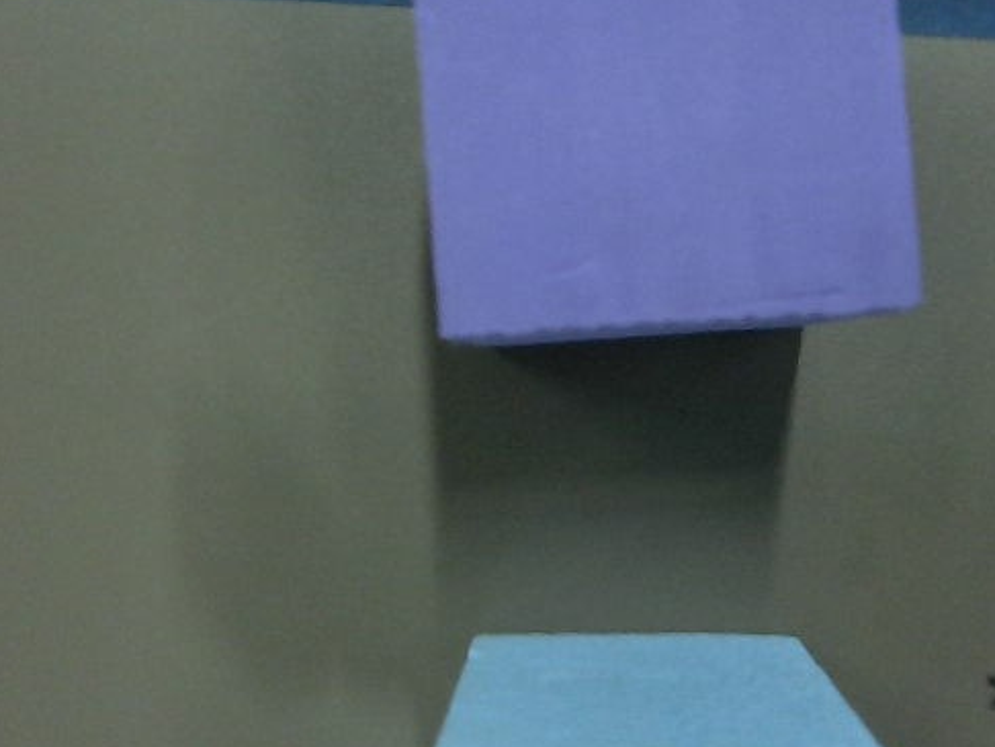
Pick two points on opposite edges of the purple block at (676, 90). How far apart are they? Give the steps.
Real size ≈ 5.8 cm
Edge pixels: (425, 109), (901, 74)
Size in the image = √((901 - 425)² + (109 - 74)²) = 477 px
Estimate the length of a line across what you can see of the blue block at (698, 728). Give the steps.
Real size ≈ 5.8 cm
Edge pixels: (443, 728), (867, 728)
Size in the image = 867 - 443 = 424 px
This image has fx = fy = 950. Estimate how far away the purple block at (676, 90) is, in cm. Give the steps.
Depth = focal length × real size / size in the image = 950 × 5.8 / 477 = 11.6 cm
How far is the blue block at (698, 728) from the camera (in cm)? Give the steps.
Depth = focal length × real size / size in the image = 950 × 5.8 / 424 = 13.0 cm
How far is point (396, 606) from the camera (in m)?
0.173
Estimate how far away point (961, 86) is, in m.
0.174
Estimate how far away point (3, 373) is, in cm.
17.6
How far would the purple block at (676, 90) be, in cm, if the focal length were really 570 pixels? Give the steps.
Depth = focal length × real size / size in the image = 570 × 5.8 / 477 = 6.9 cm
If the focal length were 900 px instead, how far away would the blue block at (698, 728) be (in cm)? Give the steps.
Depth = focal length × real size / size in the image = 900 × 5.8 / 424 = 12.3 cm
